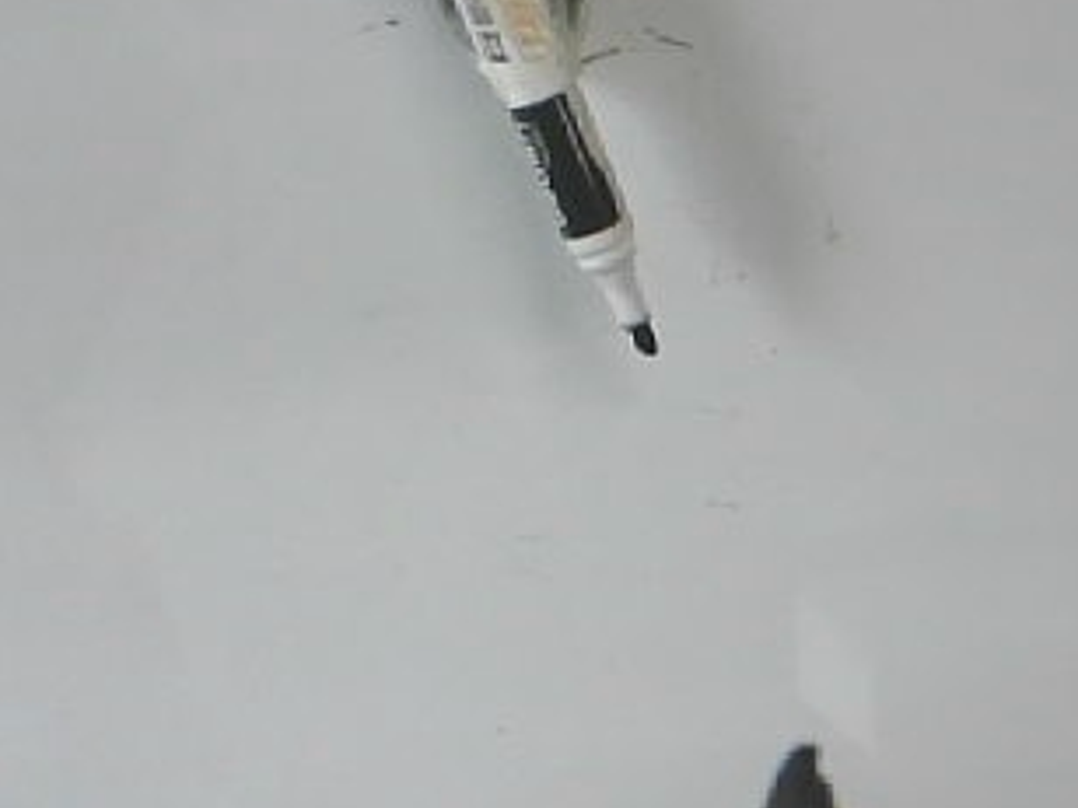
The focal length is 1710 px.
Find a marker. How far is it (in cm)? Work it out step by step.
Position in the image: (530, 50)
Endpoints: (495, 89), (576, 56)
Apparent size = sqrt((576 - 495)^2 + (89 - 56)^2) = 87 px
Real size: about 1.7 cm
Distance from the camera = focal length * real size / apparent size = 1710 * 1.7 / 87 = 33.4 cm
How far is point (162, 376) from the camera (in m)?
0.385
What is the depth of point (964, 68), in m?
0.367
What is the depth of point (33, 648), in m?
0.415
